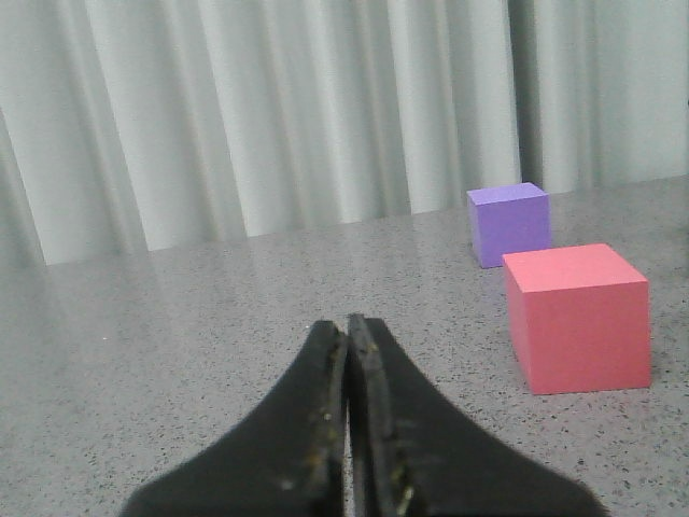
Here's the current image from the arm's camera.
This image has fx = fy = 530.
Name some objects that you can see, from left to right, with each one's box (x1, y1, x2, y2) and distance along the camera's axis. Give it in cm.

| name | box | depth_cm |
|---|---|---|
| white curtain | [0, 0, 689, 271] | 69.2 |
| purple cube | [467, 183, 551, 268] | 46.3 |
| red cube | [503, 243, 651, 394] | 27.2 |

